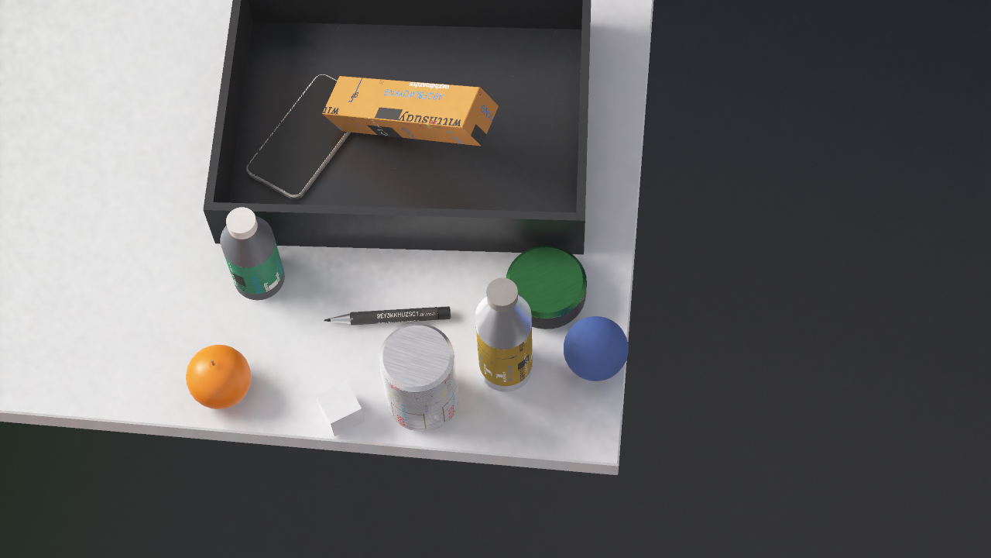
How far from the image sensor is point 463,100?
179.7 cm

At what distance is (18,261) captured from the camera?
1881 mm

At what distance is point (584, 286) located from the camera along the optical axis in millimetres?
1812

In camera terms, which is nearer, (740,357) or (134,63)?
(134,63)

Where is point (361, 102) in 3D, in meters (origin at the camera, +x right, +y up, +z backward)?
(-0.144, 0.191, -1.878)

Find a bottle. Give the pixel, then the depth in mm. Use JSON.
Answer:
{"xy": [252, 255], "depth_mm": 1771}

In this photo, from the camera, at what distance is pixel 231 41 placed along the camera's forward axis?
1.914 meters

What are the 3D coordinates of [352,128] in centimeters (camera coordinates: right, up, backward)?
(-15.7, 16.6, -191.0)

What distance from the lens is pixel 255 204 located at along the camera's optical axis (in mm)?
1820

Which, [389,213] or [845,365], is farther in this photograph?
[845,365]

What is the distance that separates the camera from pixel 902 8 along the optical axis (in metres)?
2.953

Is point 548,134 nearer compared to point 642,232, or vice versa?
point 548,134

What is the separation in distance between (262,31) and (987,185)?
1327 mm

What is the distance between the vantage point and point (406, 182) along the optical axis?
1.910 metres

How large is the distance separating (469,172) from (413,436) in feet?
1.035

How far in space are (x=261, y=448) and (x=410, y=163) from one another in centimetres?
83.8

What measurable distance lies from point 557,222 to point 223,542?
3.239ft

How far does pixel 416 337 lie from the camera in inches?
67.16
